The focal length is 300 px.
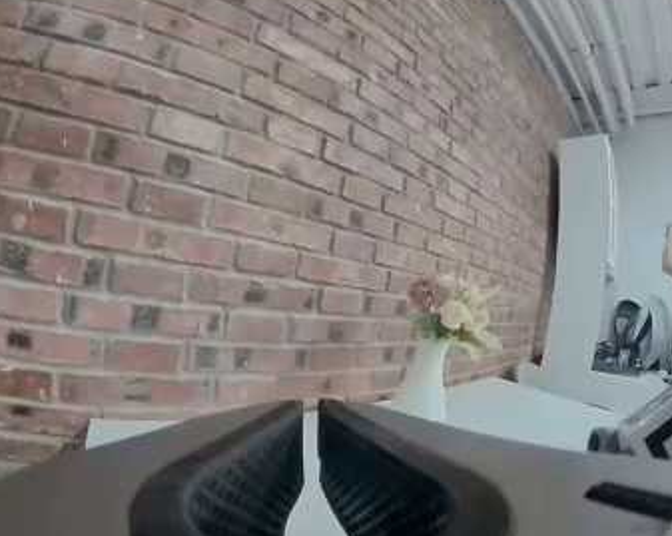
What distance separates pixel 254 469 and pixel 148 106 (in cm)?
50.2

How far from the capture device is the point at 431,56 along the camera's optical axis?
0.789 meters

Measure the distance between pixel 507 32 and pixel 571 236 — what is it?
3.596 ft

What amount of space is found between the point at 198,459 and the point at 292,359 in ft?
1.752

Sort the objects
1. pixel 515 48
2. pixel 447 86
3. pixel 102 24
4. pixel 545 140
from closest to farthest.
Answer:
1. pixel 102 24
2. pixel 447 86
3. pixel 515 48
4. pixel 545 140

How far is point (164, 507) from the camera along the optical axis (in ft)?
0.137

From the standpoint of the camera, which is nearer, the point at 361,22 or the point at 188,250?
the point at 188,250

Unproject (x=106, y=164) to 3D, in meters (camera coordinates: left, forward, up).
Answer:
(0.329, 0.350, 0.149)

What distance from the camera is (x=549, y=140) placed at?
5.012ft

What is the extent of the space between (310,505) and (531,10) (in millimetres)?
2271

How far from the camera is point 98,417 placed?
36.5 centimetres

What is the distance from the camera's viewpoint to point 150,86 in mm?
370

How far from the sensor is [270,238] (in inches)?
20.63

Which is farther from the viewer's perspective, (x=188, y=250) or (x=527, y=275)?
(x=527, y=275)

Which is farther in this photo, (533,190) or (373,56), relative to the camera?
(533,190)

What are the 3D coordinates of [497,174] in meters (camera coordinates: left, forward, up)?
(-0.625, 1.065, 0.353)

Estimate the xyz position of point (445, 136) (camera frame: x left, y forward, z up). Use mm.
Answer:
(-333, 836, 390)

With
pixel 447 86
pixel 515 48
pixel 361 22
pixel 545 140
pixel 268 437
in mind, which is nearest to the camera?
pixel 268 437

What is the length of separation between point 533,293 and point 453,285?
1.229 m

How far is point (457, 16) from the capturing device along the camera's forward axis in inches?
35.04

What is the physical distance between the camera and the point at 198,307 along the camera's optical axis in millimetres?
456

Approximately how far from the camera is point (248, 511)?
2.72 inches

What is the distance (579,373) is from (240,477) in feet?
5.738
